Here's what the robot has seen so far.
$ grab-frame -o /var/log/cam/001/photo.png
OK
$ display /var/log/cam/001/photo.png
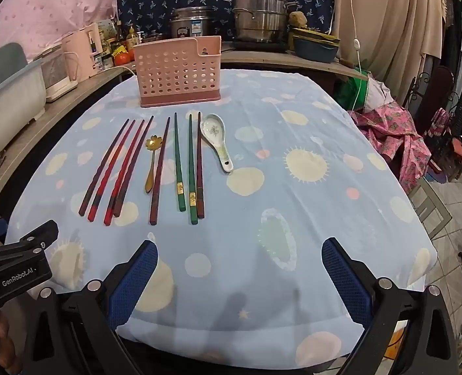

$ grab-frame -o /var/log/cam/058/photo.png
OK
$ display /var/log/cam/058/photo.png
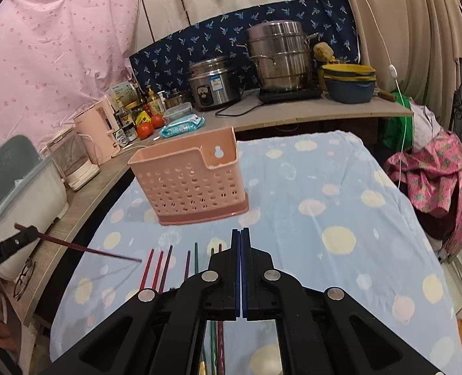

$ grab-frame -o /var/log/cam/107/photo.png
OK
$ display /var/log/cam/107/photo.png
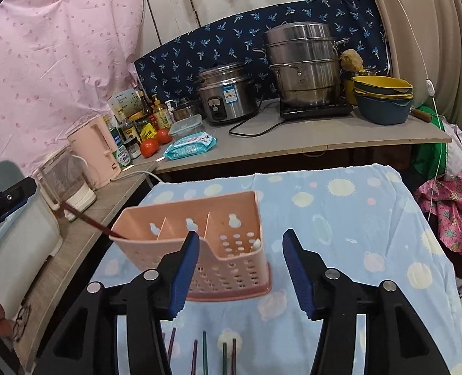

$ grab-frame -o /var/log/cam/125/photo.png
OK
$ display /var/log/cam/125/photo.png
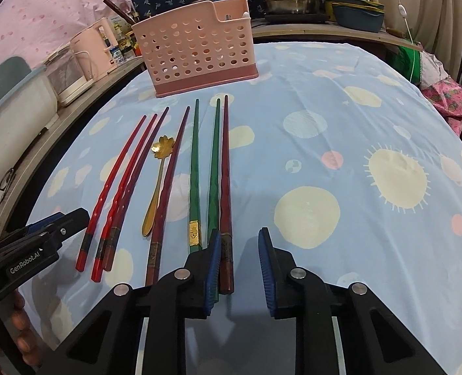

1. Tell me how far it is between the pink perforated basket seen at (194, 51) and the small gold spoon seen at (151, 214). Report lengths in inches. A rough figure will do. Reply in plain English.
Close to 10 in.
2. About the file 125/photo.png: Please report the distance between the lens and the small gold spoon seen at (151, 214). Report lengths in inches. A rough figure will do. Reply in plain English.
I'd estimate 6 in.
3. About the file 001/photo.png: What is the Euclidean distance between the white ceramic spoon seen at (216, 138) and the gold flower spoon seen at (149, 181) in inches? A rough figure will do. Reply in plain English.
Roughly 5 in in a straight line.
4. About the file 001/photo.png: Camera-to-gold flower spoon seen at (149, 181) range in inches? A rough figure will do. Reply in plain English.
Its depth is about 10 in.
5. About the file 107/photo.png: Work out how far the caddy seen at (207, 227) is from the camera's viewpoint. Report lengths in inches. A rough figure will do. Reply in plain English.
Depth: 9 in.
